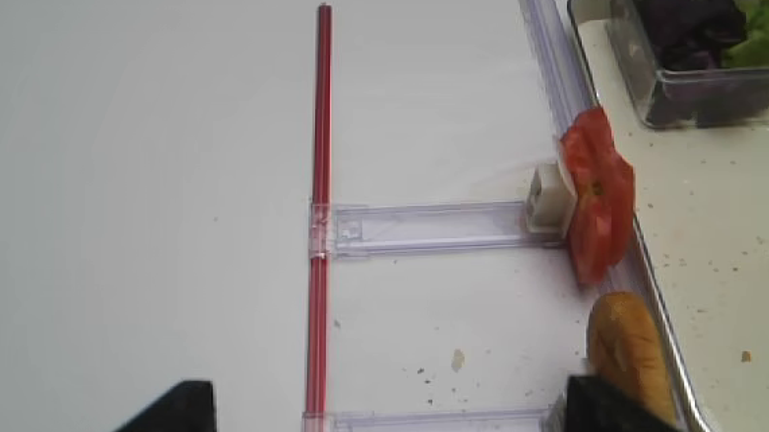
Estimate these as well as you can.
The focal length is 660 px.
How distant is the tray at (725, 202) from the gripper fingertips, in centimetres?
approximately 36.2 cm

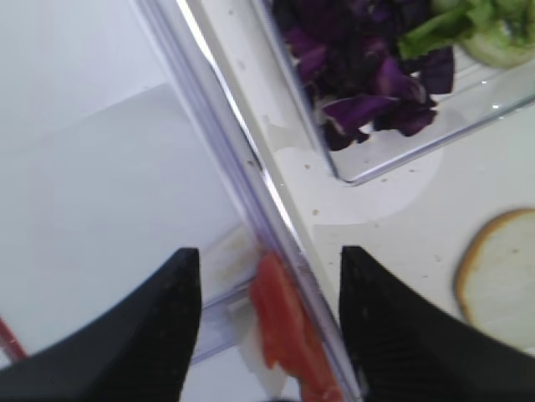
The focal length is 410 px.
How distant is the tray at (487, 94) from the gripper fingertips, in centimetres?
approximately 19.3 cm

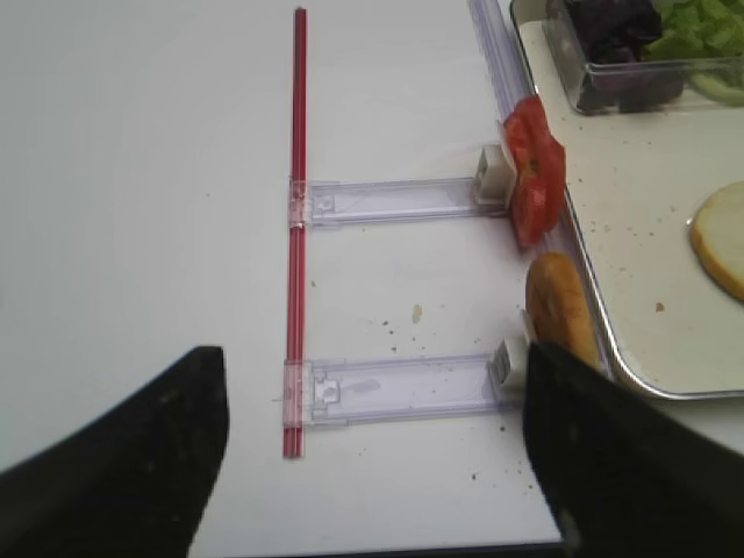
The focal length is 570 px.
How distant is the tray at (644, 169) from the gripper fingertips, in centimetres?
approximately 36.8 cm

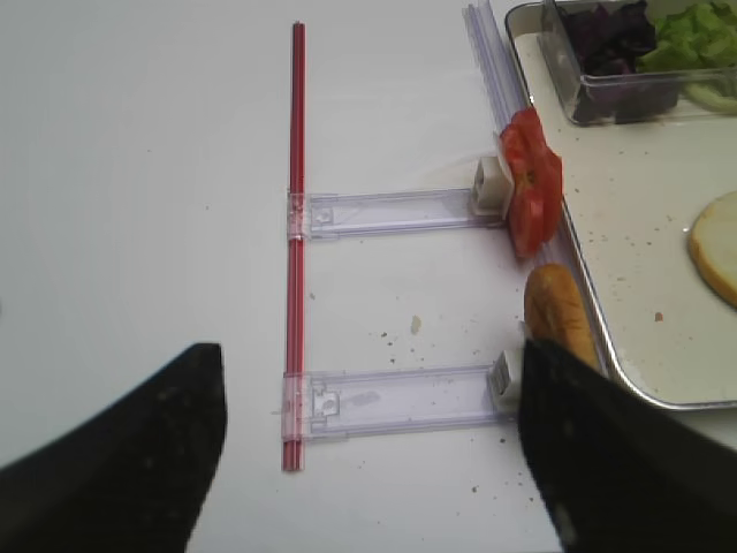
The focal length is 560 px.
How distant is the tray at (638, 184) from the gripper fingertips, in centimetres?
approximately 36.0 cm

